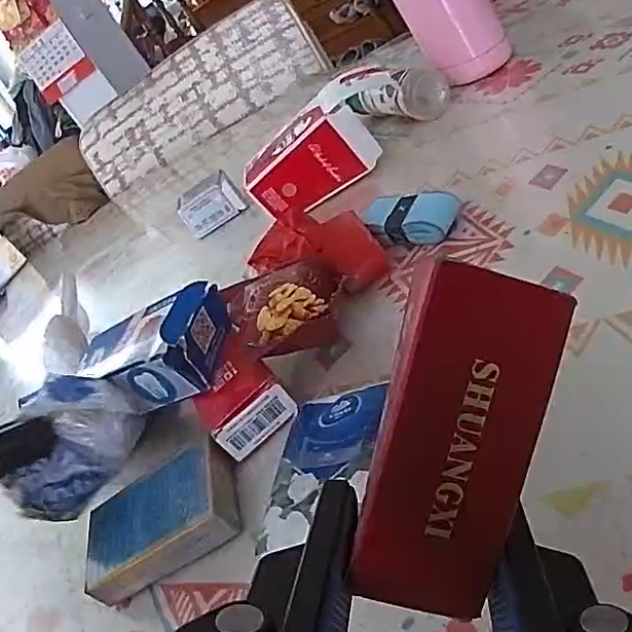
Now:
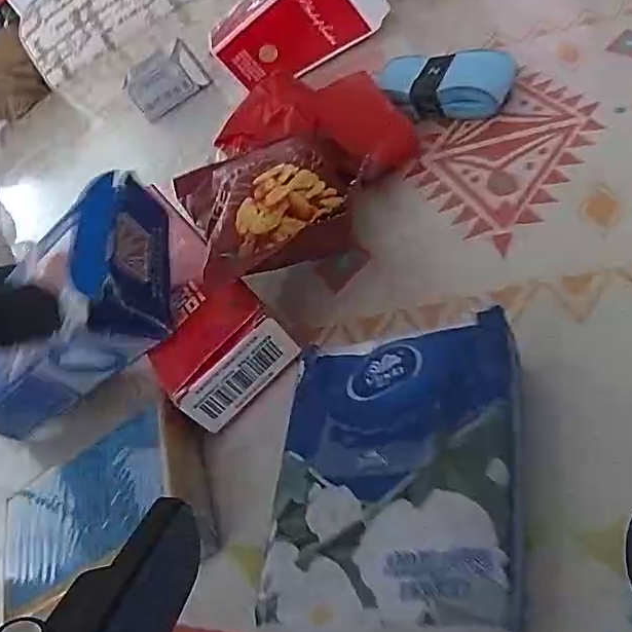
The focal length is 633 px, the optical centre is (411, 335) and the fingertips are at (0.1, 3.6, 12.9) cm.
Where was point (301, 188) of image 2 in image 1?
[299, 299]
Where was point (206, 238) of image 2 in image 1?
[239, 332]
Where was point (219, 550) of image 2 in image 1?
[241, 533]
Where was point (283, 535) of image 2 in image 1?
[274, 504]
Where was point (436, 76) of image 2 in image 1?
[402, 213]
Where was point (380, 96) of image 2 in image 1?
[364, 229]
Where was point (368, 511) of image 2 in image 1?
[321, 484]
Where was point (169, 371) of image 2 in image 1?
[210, 416]
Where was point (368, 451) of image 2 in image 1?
[325, 453]
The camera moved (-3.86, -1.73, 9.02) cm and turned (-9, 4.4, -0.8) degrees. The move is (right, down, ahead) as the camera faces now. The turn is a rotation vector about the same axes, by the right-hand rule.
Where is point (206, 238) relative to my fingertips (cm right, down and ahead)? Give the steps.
In image 1: (239, 332)
Lens distortion: too large to triangulate
Depth by eye ≈ 19.3 cm
Right of the camera ≈ -6.6 cm
Down from the camera ≈ -3.1 cm
From the fingertips = (right, down, depth) - fingertips = (-6.6, -3.1, 19.3) - (0.1, 3.6, 12.9) = (-6.7, -6.7, 6.4) cm
Is that point where the fingertips would close? no
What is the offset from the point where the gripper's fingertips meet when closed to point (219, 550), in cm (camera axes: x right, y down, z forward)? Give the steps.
In image 1: (241, 533)
Lens distortion: large, but it has little effect on this depth
Without the rotation = (241, 533) rotated by (9, -4.4, 0.8) degrees = (193, 429)
Parallax in y = 429 - 550 = -121 px
Pixels from centre = 429 - 335 = 94 px
Depth = (focal length × move down - pixels from centre × move ahead) / parallax = (633 × (-1.73) - 94 × 9.02) / (-121) = (-1095.09 - 847.88) / (-121) = -1942.97 / (-121) = 16.1 cm
Right of the camera ≈ -5.3 cm
Down from the camera ≈ 5.9 cm
From the fingertips = (right, down, depth) - fingertips = (-5.3, 5.9, 16.1) - (0.1, 3.6, 12.9) = (-5.4, 2.3, 3.2) cm
Is that point where the fingertips would close? no
